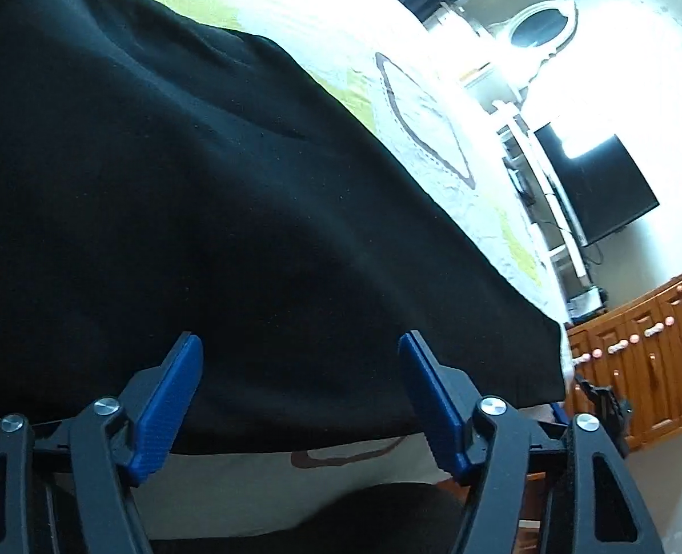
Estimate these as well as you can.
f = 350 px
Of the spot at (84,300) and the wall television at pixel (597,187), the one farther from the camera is the wall television at pixel (597,187).
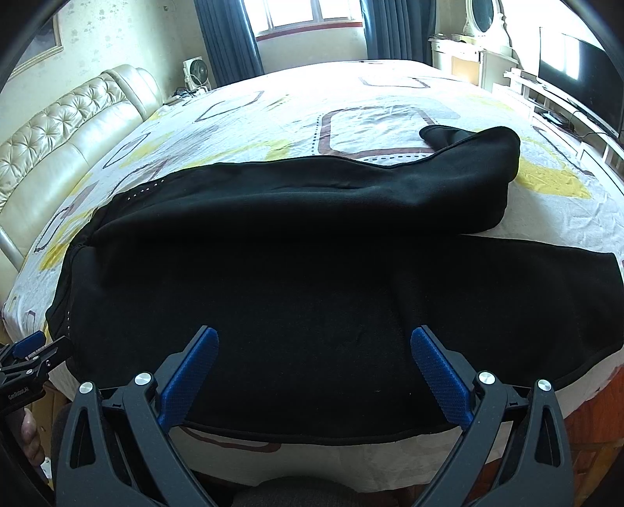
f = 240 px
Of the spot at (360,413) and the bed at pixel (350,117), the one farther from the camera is the bed at pixel (350,117).
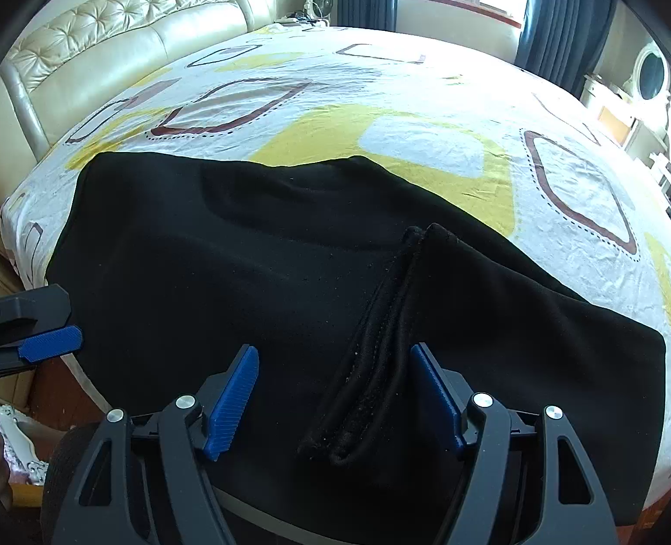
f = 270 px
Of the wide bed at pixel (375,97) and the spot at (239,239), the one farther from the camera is the wide bed at pixel (375,97).
